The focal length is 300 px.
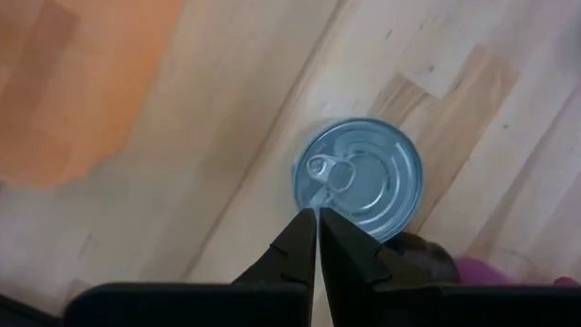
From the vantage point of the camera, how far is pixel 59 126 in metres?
0.203

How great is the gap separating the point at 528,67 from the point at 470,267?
0.156m

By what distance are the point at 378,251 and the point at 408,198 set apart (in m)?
0.135

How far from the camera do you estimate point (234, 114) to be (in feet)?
0.696

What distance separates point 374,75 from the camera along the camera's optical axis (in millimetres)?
216

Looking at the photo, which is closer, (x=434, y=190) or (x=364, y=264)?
(x=364, y=264)

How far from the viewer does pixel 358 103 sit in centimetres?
21.8

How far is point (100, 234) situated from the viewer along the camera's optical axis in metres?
0.217

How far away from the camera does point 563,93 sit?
0.230 meters

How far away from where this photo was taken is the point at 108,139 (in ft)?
0.679

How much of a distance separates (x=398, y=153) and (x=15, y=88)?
25.3cm

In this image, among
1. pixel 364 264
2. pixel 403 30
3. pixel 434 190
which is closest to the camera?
pixel 364 264

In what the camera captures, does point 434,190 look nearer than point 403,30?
No

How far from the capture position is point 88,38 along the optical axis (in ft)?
0.645

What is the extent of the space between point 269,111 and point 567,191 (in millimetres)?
247

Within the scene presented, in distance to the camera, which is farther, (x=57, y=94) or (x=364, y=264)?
(x=57, y=94)

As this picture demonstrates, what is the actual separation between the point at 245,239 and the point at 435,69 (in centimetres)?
18.6

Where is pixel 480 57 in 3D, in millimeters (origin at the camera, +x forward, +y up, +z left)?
(220, 77, -139)

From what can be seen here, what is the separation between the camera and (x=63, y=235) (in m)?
0.215

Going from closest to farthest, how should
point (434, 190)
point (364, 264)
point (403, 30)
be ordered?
1. point (364, 264)
2. point (403, 30)
3. point (434, 190)

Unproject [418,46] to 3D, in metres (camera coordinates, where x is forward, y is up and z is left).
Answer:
(0.215, 0.083, -0.091)

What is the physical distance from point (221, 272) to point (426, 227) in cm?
16.2

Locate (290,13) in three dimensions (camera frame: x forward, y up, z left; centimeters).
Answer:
(20.5, 10.1, 0.0)
